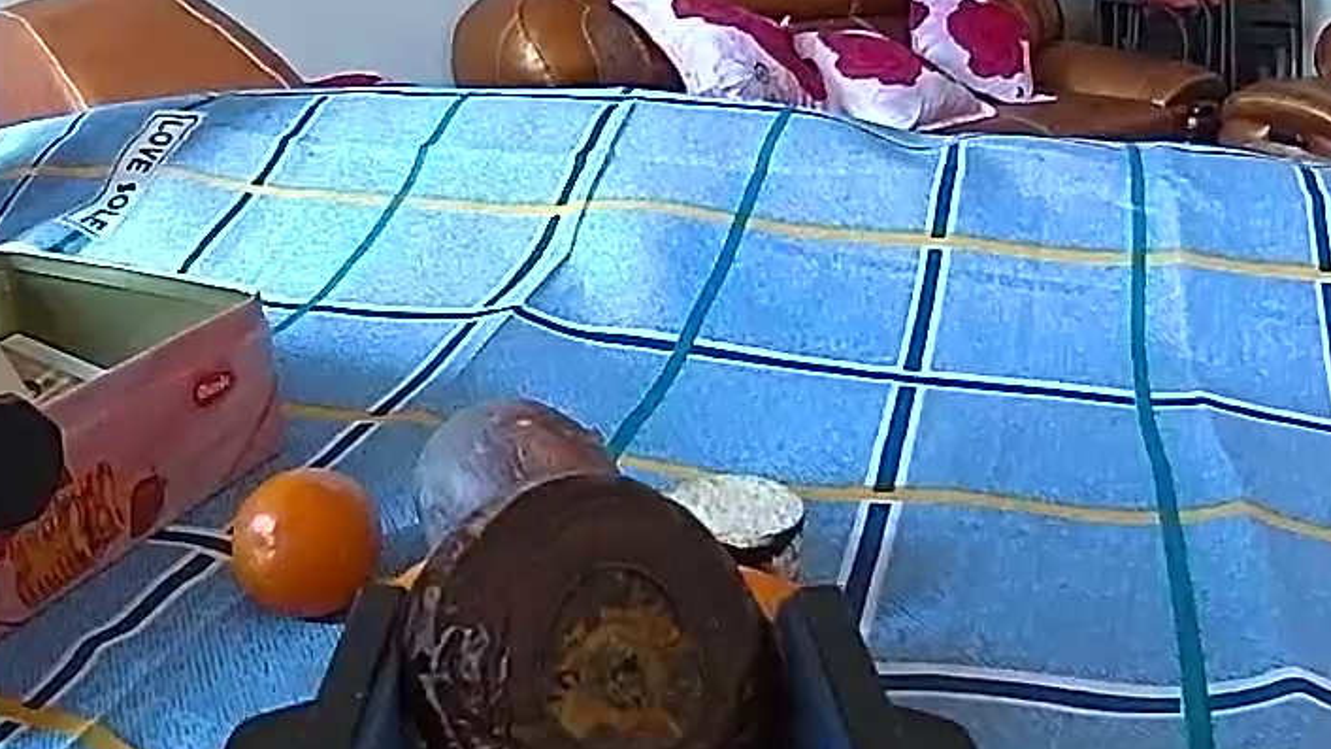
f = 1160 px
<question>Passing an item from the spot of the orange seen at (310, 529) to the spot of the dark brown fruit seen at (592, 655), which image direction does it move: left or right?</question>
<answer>right</answer>
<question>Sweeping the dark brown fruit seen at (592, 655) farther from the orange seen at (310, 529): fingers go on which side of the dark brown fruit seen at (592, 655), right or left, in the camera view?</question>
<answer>left</answer>
